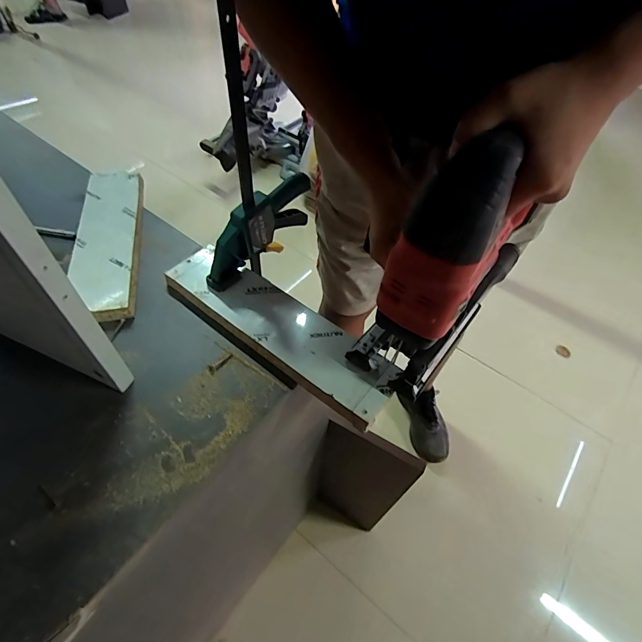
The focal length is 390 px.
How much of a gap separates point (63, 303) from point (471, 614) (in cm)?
122.0

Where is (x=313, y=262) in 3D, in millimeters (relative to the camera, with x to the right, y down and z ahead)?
(-27, -192, 1256)

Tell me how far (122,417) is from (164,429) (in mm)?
45

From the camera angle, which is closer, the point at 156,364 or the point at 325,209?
the point at 156,364

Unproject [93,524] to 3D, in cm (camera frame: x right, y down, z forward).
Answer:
(-18.8, 16.7, 31.7)

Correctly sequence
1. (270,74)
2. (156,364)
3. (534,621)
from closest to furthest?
(156,364), (534,621), (270,74)

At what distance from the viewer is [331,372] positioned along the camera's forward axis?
1.289ft

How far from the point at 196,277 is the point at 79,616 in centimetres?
32.7

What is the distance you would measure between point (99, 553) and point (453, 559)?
109.2 cm

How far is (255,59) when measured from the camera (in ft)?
5.69

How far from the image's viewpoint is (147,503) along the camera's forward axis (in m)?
0.33

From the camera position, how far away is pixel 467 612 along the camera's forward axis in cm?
102.3

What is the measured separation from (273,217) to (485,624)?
115.7 centimetres

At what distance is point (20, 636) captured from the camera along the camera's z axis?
0.891ft

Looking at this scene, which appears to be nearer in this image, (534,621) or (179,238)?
(179,238)

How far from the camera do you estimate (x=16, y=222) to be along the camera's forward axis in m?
0.23

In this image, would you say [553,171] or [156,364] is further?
[156,364]

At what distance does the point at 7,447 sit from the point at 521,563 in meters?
1.27

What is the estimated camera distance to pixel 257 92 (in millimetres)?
1801

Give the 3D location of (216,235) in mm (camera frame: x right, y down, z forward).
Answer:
(-500, -410, 1830)

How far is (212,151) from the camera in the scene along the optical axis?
1705 millimetres

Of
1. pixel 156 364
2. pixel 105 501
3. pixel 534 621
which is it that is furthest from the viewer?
pixel 534 621

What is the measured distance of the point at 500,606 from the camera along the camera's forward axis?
102.4cm
